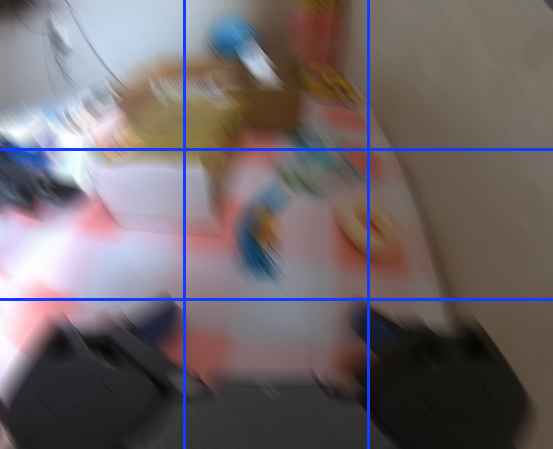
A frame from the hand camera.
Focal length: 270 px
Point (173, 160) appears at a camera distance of 6.1 in.
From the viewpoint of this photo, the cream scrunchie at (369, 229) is 7.9 in away.
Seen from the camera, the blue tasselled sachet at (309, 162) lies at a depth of 8.8 in.
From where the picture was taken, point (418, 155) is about 9.6 in away.
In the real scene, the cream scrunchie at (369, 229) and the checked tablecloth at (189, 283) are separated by 5.3 in, point to point.
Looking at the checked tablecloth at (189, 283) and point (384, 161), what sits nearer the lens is the checked tablecloth at (189, 283).
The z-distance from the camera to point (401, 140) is 11.4 in.
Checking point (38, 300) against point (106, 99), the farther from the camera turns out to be point (106, 99).
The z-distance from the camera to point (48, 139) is 9.3 in.
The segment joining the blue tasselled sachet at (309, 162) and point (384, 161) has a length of 4.1 in.
